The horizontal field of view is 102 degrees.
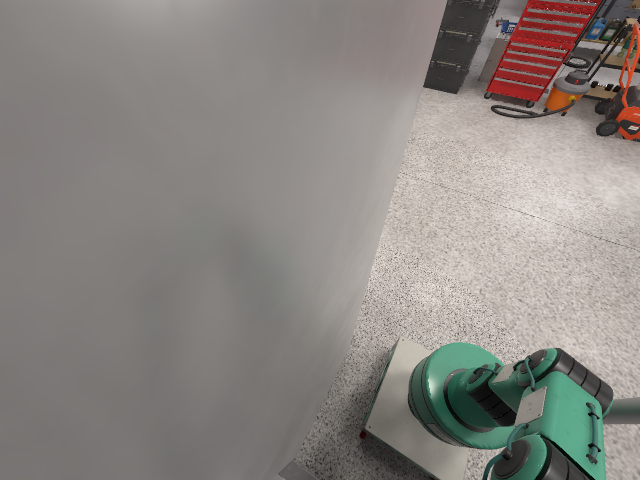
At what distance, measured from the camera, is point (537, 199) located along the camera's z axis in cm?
269.4

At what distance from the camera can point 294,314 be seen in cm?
28.2

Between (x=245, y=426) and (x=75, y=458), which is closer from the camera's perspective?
(x=75, y=458)

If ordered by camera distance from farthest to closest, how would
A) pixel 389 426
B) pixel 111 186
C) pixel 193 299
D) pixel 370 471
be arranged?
pixel 370 471, pixel 389 426, pixel 193 299, pixel 111 186

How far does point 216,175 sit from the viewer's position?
105 millimetres

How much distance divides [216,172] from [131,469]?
15.8 centimetres

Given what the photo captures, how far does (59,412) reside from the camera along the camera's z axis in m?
0.086

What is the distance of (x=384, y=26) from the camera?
18.9 centimetres

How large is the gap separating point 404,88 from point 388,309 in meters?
1.931

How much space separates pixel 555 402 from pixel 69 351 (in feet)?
2.207

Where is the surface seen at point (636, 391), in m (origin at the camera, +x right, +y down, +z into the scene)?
(2.046, 0.980, 1.692)

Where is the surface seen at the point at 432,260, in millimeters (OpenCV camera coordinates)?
(987, 180, 2295)

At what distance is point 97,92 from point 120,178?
22mm

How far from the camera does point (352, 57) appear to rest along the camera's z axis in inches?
6.51

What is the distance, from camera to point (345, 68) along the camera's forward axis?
16.3cm

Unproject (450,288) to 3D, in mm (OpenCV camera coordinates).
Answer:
(1066, 396, 2137)

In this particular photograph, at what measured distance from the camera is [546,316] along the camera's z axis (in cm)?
198.8

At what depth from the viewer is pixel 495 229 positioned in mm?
2479

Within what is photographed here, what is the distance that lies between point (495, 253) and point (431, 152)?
1.476 meters

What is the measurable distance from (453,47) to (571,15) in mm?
1196

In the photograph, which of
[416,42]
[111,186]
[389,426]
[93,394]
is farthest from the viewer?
[389,426]

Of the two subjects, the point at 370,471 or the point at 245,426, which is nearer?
the point at 245,426

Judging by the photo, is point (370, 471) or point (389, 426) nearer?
point (389, 426)
